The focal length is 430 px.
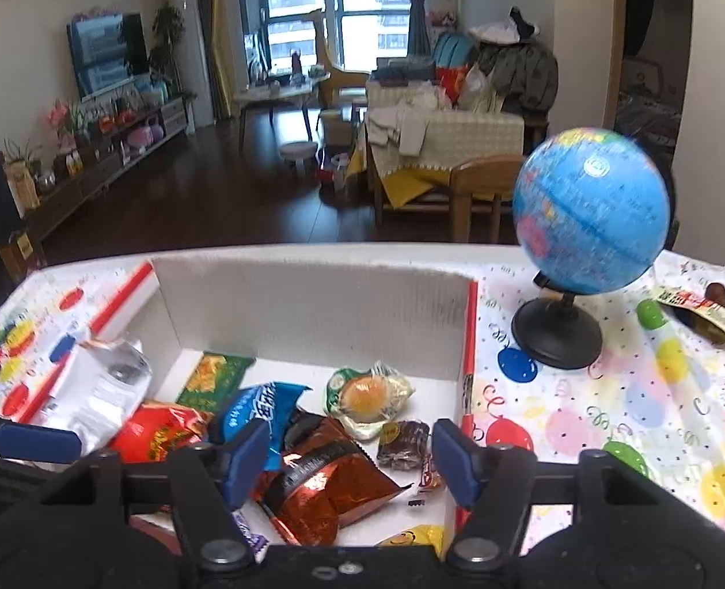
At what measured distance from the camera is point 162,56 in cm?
350.0

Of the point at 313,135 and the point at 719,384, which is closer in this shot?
the point at 719,384

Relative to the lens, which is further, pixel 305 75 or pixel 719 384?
pixel 305 75

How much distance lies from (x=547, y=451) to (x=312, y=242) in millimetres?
1862

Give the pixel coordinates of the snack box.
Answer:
(303, 303)

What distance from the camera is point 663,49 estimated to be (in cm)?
332.7

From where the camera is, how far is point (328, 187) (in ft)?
8.446

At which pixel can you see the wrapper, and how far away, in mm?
(707, 312), 366 mm

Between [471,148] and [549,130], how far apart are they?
427mm

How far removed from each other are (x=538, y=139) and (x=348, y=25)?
131.87 inches

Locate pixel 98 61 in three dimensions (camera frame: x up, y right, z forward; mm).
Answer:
(2026, -2190, 2719)

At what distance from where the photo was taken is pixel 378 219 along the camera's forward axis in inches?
82.64

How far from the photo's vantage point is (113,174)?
2783 millimetres

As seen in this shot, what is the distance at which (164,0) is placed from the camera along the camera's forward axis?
341.5 cm

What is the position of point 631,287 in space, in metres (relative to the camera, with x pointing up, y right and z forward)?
(0.014, 0.310, 0.425)

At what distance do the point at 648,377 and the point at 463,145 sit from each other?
1.604 metres

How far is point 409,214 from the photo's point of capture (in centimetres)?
214.3

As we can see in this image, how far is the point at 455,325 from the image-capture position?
32.3cm

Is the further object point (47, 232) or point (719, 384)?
point (47, 232)
